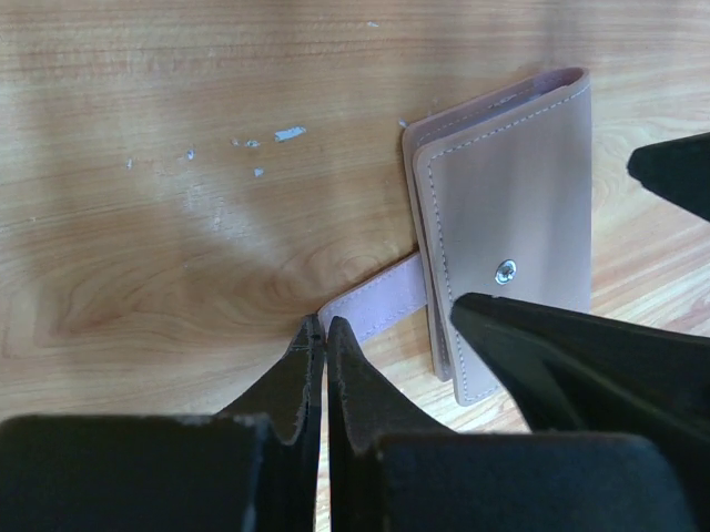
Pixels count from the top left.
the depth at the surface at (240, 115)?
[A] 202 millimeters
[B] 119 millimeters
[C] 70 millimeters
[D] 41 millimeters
B
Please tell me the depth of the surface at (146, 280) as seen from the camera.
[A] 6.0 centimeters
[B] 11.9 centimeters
B
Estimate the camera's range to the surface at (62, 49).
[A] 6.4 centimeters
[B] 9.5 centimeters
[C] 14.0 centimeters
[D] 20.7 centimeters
B
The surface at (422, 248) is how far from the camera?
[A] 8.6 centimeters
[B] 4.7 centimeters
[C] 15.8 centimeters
C
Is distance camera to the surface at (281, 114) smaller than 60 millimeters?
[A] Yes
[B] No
B
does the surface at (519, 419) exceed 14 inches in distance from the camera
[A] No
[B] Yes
A
